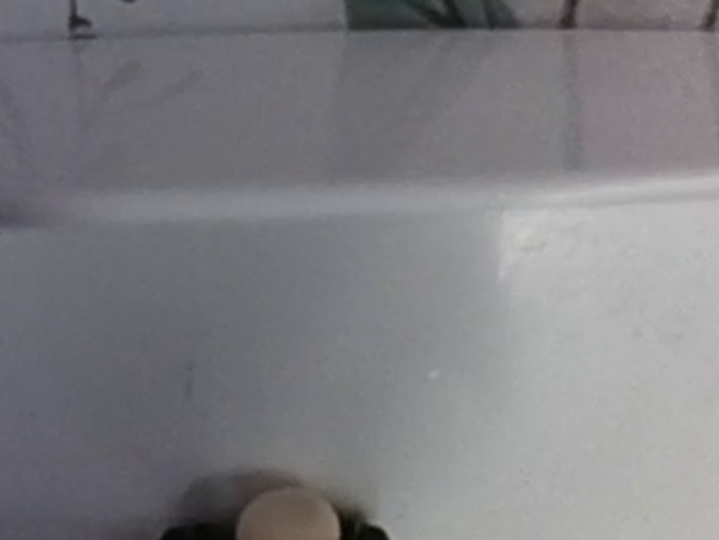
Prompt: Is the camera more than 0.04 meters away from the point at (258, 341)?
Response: Yes.

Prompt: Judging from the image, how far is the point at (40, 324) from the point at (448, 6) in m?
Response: About 0.051 meters.

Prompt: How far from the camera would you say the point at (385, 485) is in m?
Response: About 0.096 meters.

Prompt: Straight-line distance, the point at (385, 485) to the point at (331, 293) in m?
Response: About 0.027 meters.

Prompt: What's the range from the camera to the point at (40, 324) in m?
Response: About 0.081 meters.

